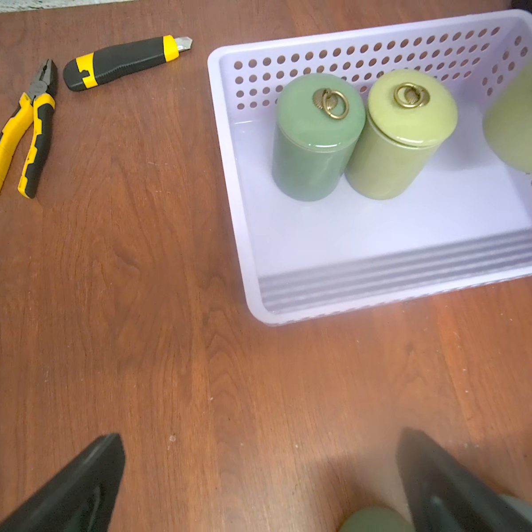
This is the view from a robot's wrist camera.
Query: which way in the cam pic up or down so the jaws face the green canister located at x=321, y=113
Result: up
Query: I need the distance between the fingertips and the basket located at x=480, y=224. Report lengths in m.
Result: 0.348 m
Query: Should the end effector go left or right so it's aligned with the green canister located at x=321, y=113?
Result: right
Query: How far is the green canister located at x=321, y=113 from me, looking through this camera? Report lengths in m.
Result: 0.255 m
